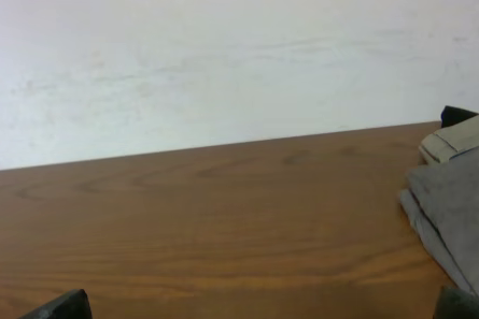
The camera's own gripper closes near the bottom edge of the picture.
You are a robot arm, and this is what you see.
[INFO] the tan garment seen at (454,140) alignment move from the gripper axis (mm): 244 right, 55 down
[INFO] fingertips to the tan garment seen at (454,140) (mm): 435
